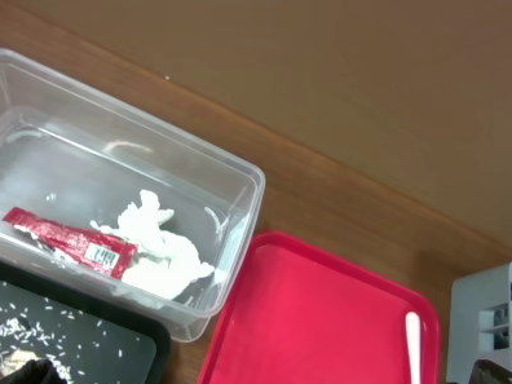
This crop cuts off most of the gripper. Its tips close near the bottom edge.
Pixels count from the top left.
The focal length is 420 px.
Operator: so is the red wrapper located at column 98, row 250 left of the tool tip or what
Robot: yes
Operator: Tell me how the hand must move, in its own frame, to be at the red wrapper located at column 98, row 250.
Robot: left by 7.0in, down by 5.5in, forward by 12.5in
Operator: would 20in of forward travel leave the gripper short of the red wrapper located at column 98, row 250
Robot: no
